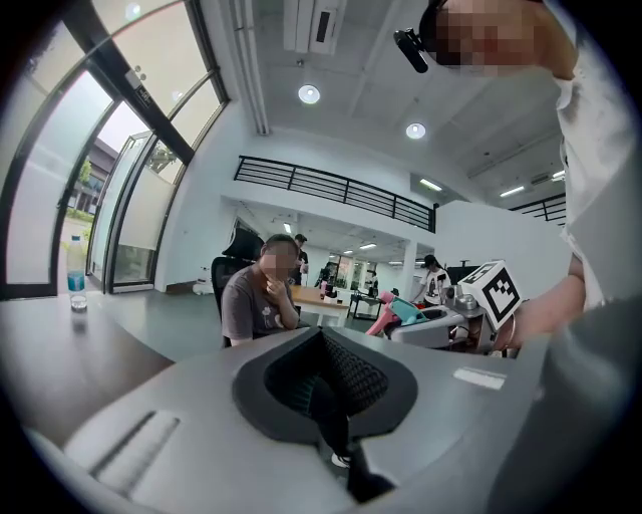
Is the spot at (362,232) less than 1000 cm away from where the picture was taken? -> Yes
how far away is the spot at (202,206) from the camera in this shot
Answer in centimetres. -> 267.1 cm or so.
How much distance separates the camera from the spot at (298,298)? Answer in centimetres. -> It's roughly 141.8 cm from the lens.
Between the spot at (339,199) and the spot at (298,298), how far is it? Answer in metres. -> Approximately 3.207 m.
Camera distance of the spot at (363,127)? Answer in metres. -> Looks like 3.616 m.
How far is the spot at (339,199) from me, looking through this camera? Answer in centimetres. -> Maybe 389.5 cm.
